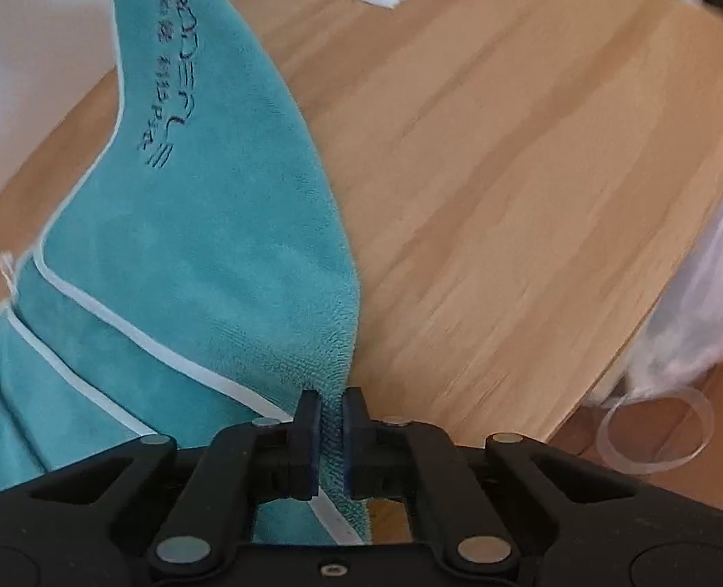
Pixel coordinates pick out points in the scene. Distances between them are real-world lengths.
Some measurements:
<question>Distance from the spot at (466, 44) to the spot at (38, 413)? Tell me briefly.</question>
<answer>Close to 30 cm.</answer>
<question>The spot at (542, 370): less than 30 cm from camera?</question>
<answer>Yes.</answer>
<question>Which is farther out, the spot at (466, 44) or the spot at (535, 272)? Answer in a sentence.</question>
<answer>It's the spot at (466, 44).</answer>
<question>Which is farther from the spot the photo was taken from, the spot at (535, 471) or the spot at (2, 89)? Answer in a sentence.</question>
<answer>The spot at (2, 89) is the more distant one.</answer>
